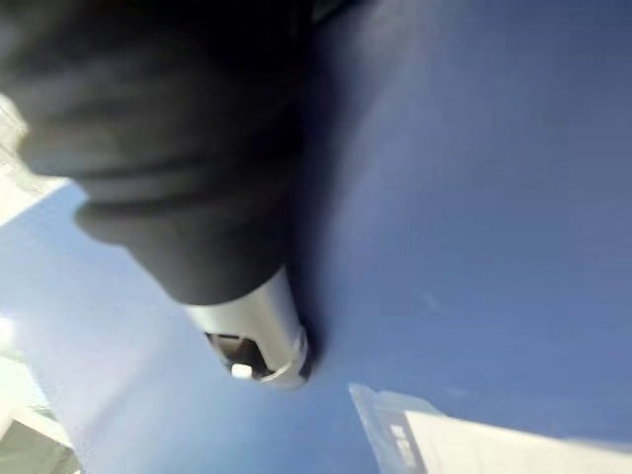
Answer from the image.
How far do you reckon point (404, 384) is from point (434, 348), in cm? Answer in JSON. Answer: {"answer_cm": 3.0}
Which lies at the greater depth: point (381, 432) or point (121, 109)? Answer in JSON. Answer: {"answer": "point (381, 432)"}
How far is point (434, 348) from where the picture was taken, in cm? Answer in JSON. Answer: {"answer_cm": 11.3}
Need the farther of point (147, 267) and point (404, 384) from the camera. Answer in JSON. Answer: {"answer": "point (404, 384)"}
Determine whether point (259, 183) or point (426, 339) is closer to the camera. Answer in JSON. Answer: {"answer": "point (259, 183)"}
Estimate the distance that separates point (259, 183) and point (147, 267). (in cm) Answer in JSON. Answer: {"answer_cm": 3.8}
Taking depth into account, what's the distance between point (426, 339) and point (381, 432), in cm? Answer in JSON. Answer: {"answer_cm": 6.7}
